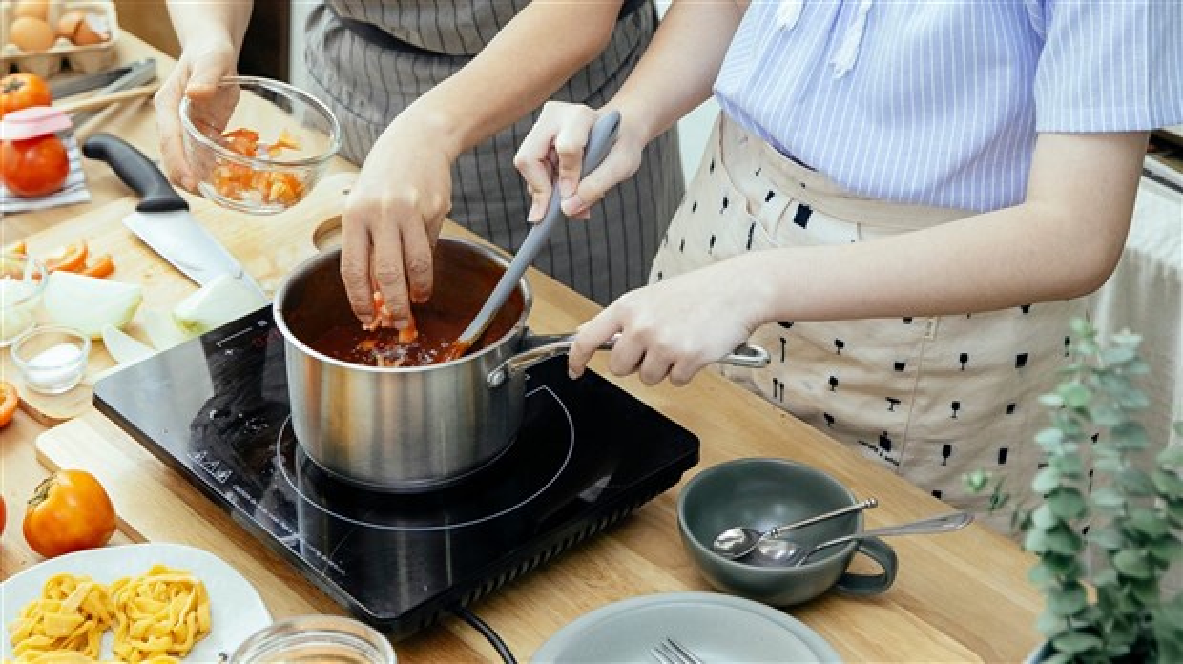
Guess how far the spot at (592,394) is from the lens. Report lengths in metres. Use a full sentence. The distance between the lens and the spot at (592,394) is 1.70 m.
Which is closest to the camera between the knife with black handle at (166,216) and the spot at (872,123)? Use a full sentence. In the comparison between the knife with black handle at (166,216) and the spot at (872,123), the closer to the camera is the spot at (872,123).
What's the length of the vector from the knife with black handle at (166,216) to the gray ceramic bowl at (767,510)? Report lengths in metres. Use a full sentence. A string stretched from the knife with black handle at (166,216) to the gray ceramic bowl at (767,510) would measure 0.64 m.
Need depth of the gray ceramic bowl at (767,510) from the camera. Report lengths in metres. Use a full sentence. The picture puts the gray ceramic bowl at (767,510) at a depth of 1.62 m.
